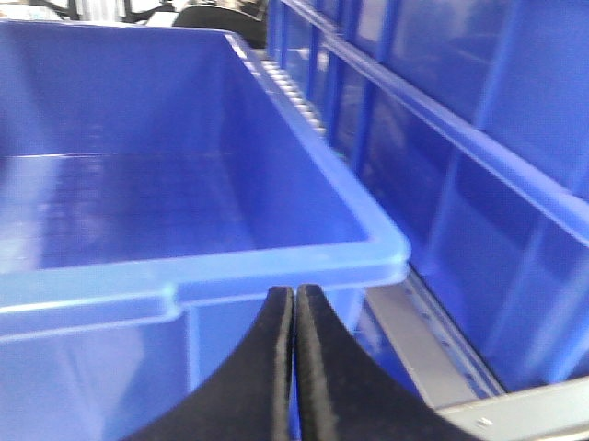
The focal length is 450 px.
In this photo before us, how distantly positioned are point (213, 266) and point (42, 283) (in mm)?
64

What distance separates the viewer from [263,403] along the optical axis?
6.7 cm

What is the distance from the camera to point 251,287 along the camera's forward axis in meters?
0.195

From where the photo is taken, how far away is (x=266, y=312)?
9.9 centimetres

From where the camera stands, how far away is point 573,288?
0.299 meters

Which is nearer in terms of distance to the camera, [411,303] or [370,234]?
[370,234]

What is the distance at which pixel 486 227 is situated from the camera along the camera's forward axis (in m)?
0.370

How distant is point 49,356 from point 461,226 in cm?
32.7

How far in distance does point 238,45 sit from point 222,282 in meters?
0.411

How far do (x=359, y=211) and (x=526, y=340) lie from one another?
0.625 feet

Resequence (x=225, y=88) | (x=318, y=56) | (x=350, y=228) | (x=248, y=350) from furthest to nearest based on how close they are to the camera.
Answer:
(x=318, y=56) → (x=225, y=88) → (x=350, y=228) → (x=248, y=350)

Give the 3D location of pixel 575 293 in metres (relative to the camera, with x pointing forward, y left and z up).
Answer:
(0.299, -0.183, -0.057)

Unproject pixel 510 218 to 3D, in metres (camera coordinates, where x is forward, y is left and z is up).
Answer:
(0.344, -0.161, -0.009)

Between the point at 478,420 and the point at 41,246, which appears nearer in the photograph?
the point at 478,420

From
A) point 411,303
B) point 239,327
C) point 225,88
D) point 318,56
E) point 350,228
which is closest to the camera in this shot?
point 239,327

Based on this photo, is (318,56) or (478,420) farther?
(318,56)

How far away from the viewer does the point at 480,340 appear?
389 mm

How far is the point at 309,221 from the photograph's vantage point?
31.5cm

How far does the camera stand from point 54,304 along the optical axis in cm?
16.8

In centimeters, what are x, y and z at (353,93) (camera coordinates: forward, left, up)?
(62.0, -8.1, 15.3)

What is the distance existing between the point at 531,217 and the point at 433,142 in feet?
0.438

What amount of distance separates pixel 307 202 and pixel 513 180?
0.477 feet

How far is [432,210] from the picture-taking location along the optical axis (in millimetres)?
442
